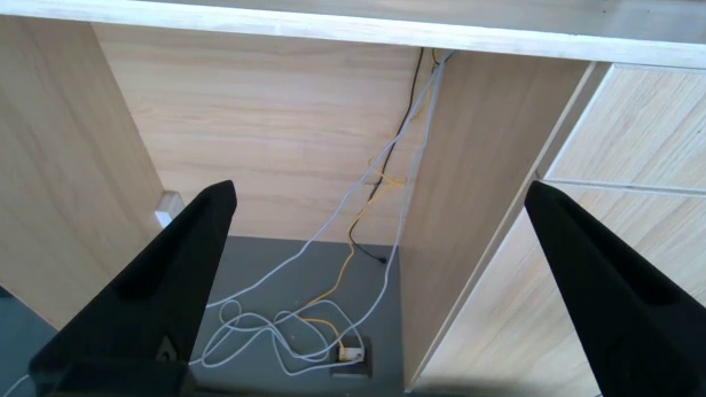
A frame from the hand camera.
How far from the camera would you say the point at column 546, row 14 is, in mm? 297 mm
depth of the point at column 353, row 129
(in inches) 38.1 in
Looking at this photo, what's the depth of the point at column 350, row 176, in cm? 108.2 cm
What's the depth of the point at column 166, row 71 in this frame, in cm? 89.1 cm
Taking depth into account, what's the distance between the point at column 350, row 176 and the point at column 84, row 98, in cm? 63.0 cm
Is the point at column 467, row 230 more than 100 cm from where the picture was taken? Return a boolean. False
